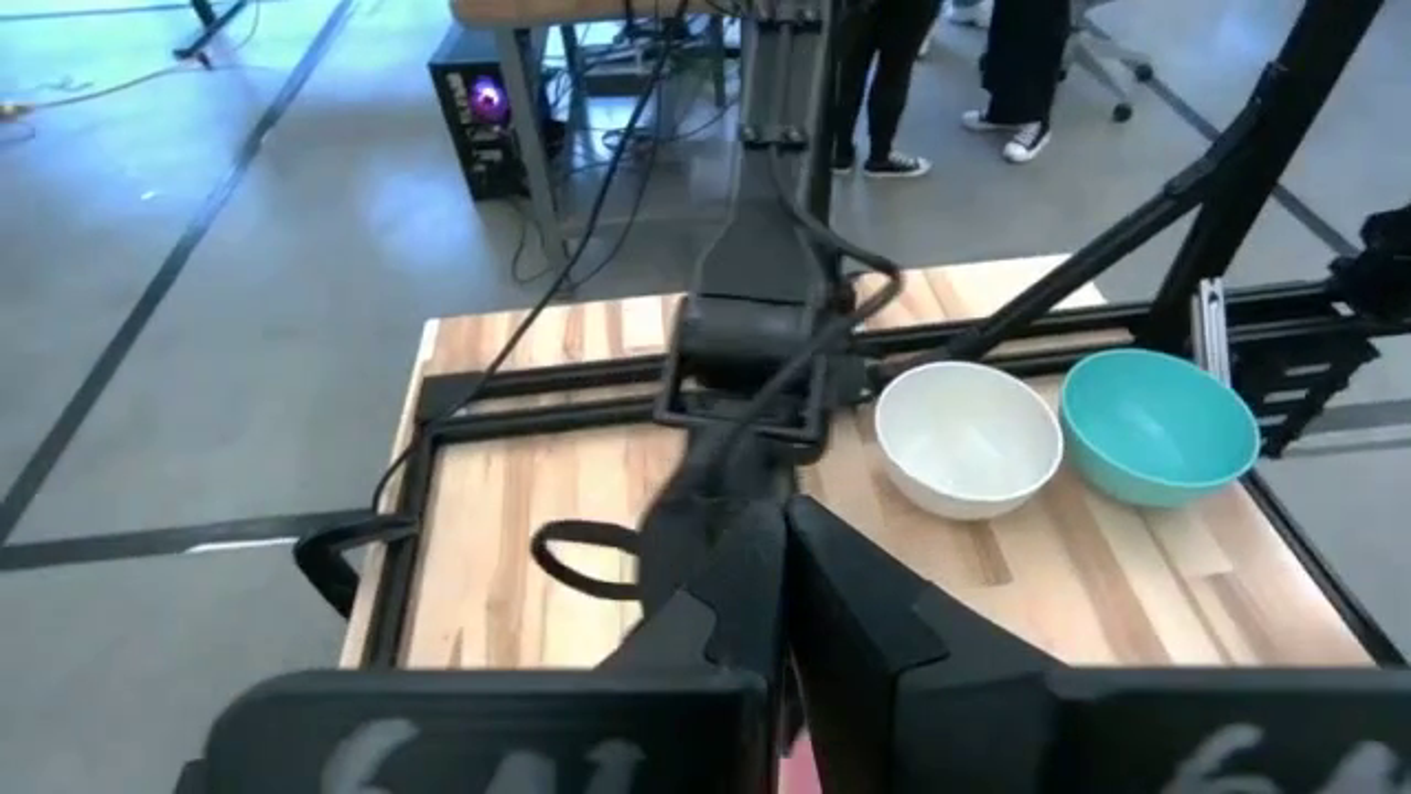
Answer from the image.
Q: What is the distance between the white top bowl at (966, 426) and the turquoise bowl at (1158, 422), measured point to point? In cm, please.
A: approximately 17.3 cm
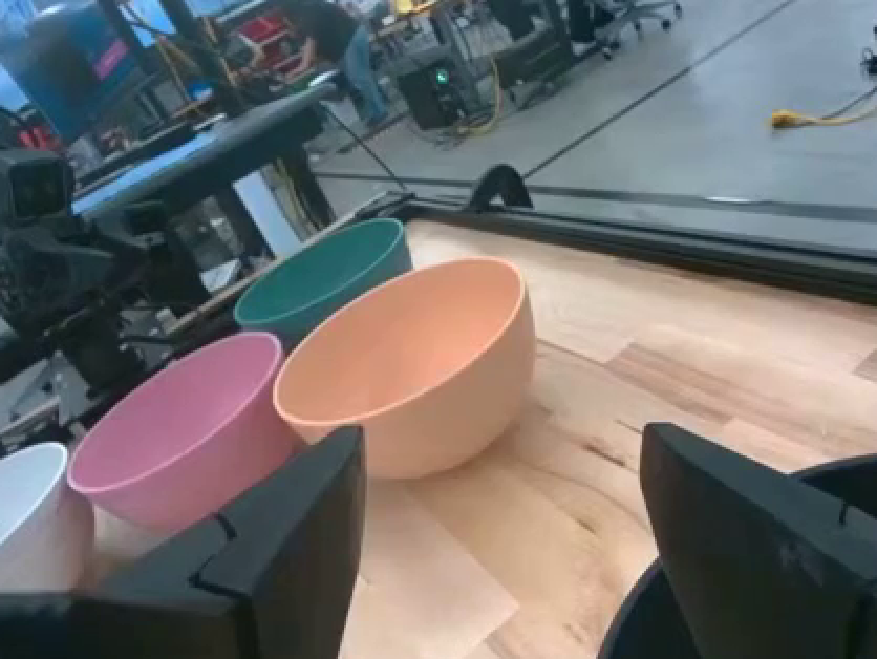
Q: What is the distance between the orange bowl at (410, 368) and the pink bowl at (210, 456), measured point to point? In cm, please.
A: approximately 13.4 cm
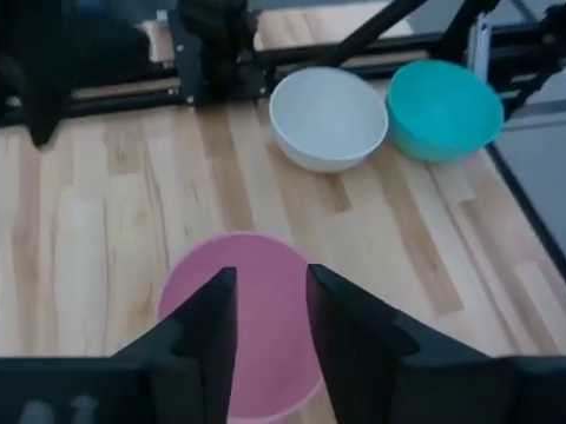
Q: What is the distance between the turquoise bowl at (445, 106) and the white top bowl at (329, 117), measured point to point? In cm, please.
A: approximately 17.5 cm
